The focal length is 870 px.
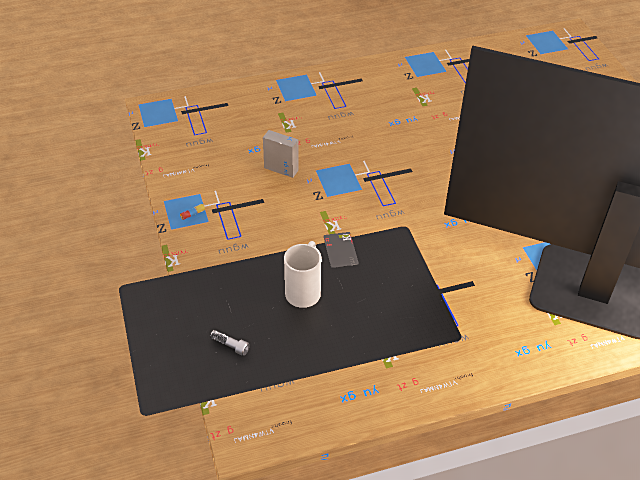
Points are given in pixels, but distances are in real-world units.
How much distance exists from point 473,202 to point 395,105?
1.607ft

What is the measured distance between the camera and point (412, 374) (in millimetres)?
1498

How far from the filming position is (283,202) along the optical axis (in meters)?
1.776

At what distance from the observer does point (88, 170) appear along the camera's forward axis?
3.012 m

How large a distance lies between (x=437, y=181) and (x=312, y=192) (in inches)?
10.39

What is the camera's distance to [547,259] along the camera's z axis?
1.665 m

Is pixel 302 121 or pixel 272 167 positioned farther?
pixel 302 121

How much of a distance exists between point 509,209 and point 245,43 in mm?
2199

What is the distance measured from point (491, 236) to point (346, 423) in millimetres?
514

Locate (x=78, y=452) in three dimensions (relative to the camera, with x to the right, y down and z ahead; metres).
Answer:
(-0.635, 0.558, 2.287)

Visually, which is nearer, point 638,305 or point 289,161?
point 638,305

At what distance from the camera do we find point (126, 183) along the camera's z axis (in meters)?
2.970

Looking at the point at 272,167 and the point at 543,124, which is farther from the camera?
the point at 272,167

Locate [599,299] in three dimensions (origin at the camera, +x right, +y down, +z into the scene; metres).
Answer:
(0.512, 0.109, 1.593)

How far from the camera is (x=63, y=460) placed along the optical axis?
2.271m

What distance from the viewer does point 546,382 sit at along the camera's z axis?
1.490 metres

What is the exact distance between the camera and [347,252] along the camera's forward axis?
5.526 feet
